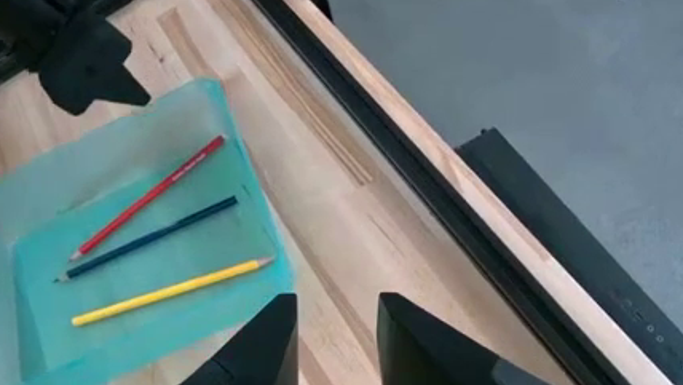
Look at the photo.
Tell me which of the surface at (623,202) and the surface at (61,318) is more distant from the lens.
Probably the surface at (623,202).
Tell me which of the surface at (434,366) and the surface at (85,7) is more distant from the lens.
Probably the surface at (85,7).
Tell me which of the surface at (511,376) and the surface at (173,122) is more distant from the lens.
Probably the surface at (173,122).
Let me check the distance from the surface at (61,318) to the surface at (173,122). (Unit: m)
Estimated: 0.193 metres.
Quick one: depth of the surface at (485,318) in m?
Looks like 0.350 metres.
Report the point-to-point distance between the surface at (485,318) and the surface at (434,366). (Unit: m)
Around 0.294 metres.
